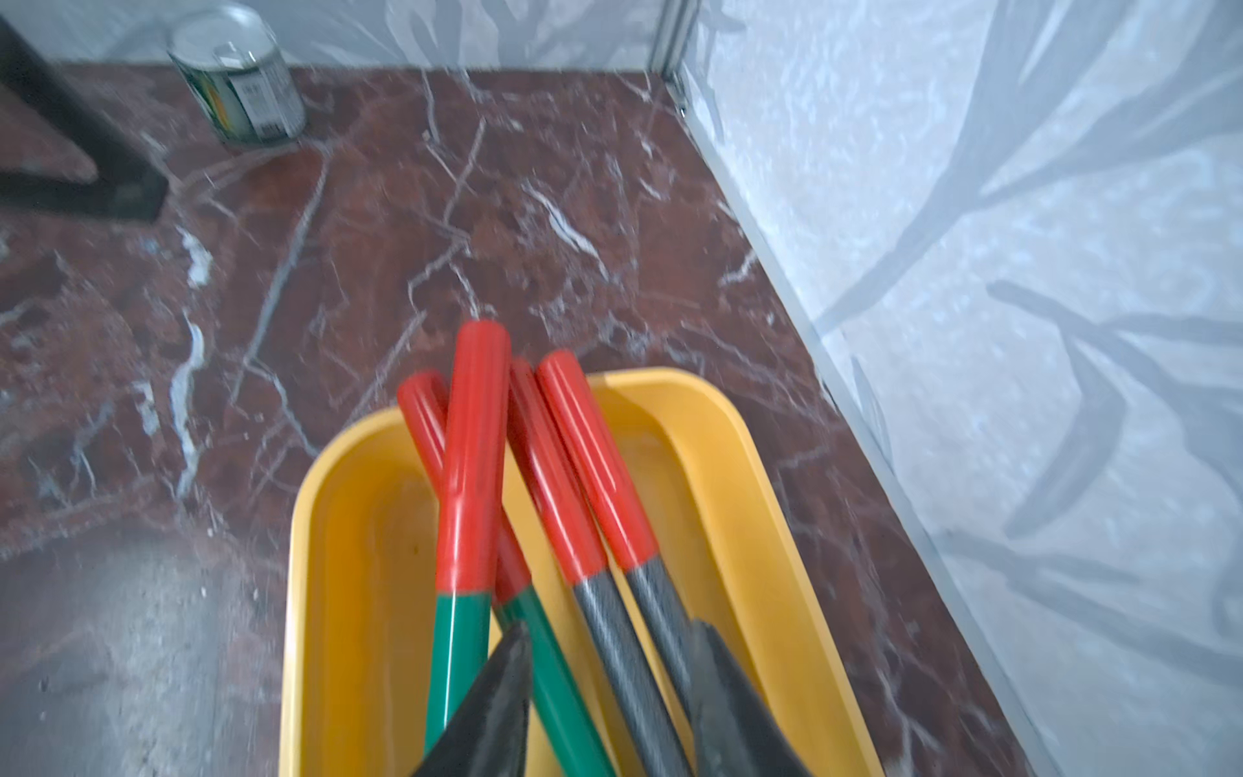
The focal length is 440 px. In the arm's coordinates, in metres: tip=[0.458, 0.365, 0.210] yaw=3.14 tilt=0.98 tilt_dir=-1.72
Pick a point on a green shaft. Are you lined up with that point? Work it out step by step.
Green shaft: pixel (559, 702)
Spot straight below the gripper: (552, 643)
Error right in the image ≈ 0.004 m
Error up in the image ≈ -0.023 m
Image right, in the arm's axes = (cos(yaw), sin(yaw)) = (cos(3.14), sin(3.14)) = (-1.000, 0.002)
Image up, in the arm's axes = (-sin(yaw), cos(yaw)) = (-0.002, -1.000)
Move = error right * image right + error up * image up = 0.004 * (-1.000, 0.002) + (-0.023) * (-0.002, -1.000) = (-0.004, 0.023) m
New position = tip + move = (0.458, 0.365) + (-0.004, 0.023) = (0.454, 0.388) m
Distance to move = sqrt((-0.004)^2 + 0.023^2) = 0.023 m
Lined up (within 0.02 m)? 0.023 >= 0.02, so no
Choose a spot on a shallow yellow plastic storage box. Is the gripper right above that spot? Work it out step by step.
Shallow yellow plastic storage box: pixel (364, 513)
Spot straight below the gripper: (552, 643)
Error right in the image ≈ -0.110 m
Error up in the image ≈ 0.062 m
Image right, in the arm's axes = (cos(yaw), sin(yaw)) = (cos(3.14), sin(3.14)) = (-1.000, 0.002)
Image up, in the arm's axes = (-sin(yaw), cos(yaw)) = (-0.002, -1.000)
Move = error right * image right + error up * image up = -0.110 * (-1.000, 0.002) + 0.062 * (-0.002, -1.000) = (0.110, -0.062) m
New position = tip + move = (0.458, 0.365) + (0.110, -0.062) = (0.568, 0.303) m
Distance to move = sqrt(0.110^2 + (-0.062)^2) = 0.126 m
Lined up (within 0.02 m)? 0.126 >= 0.02, so no
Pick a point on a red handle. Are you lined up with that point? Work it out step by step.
Red handle: pixel (563, 381)
Spot straight below the gripper: (552, 643)
Error right in the image ≈ -0.005 m (as if seen from straight overhead; perspective puts the point's pixel right of the landing spot)
Error up in the image ≈ 0.115 m
Image right, in the arm's axes = (cos(yaw), sin(yaw)) = (cos(3.14), sin(3.14)) = (-1.000, 0.002)
Image up, in the arm's axes = (-sin(yaw), cos(yaw)) = (-0.002, -1.000)
Move = error right * image right + error up * image up = -0.005 * (-1.000, 0.002) + 0.115 * (-0.002, -1.000) = (0.005, -0.115) m
New position = tip + move = (0.458, 0.365) + (0.005, -0.115) = (0.463, 0.250) m
Distance to move = sqrt(0.005^2 + (-0.115)^2) = 0.115 m
Lined up (within 0.02 m)? 0.115 >= 0.02, so no
